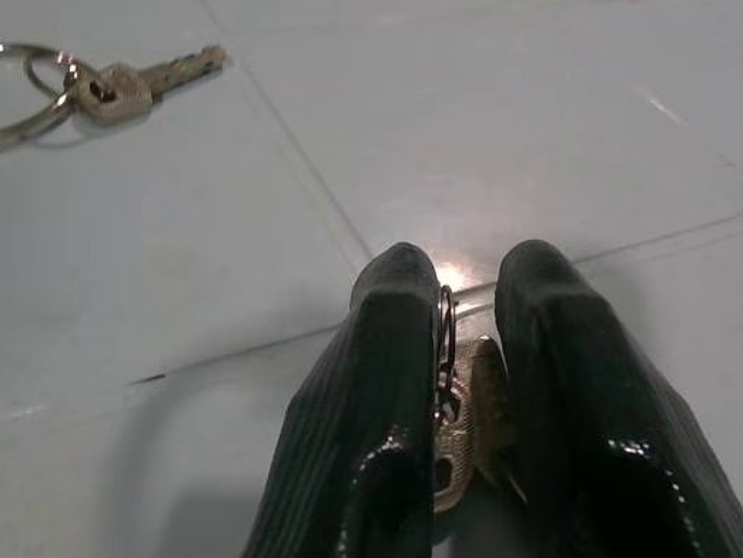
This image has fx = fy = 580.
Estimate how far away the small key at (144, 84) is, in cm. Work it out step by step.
Actual size ≈ 4.3 cm
Edge pixels: (79, 105), (224, 59)
Apparent size = sqrt((224 - 79)^2 + (105 - 59)^2) = 152 px
Depth = focal length * actual size / apparent size = 580 * 4.3 / 152 = 16.4 cm
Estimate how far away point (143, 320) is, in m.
0.119
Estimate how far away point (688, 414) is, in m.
0.064
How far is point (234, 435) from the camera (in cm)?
10.7
